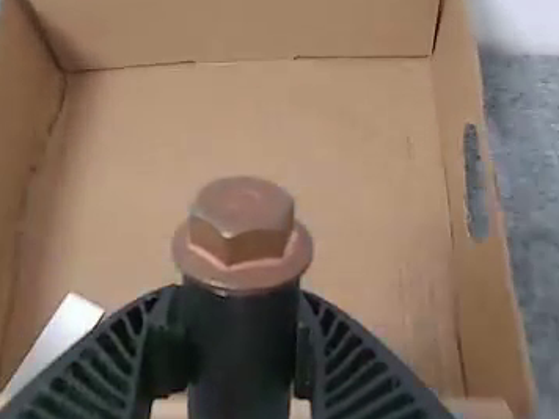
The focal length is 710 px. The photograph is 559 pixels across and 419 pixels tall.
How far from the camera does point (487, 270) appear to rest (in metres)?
0.244

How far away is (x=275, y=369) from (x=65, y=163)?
243mm

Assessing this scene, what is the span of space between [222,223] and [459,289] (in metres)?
0.194

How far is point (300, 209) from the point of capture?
1.028ft

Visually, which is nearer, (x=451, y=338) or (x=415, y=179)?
(x=451, y=338)

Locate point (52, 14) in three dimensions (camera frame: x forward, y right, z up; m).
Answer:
(0.336, -0.109, 0.093)

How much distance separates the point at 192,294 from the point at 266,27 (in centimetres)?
24.6

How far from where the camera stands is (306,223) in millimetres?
310

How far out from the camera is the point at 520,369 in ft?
0.686

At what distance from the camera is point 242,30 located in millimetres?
338

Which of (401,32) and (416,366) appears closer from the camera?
(416,366)

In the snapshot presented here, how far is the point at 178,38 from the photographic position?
13.53 inches

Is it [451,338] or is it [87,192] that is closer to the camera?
[451,338]

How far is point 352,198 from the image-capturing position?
1.029ft

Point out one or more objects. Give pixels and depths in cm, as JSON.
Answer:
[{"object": "open cardboard box", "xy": [233, 5], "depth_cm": 32.7}, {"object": "black sleeve", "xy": [233, 383], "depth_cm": 11.9}, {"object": "small white scrap", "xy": [60, 330], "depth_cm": 29.5}, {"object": "copper bolt", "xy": [242, 236], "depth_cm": 10.7}]

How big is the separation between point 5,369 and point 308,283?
128 mm

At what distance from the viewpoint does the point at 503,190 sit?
31.2cm

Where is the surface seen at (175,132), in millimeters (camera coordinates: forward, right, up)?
(338, -50, 37)
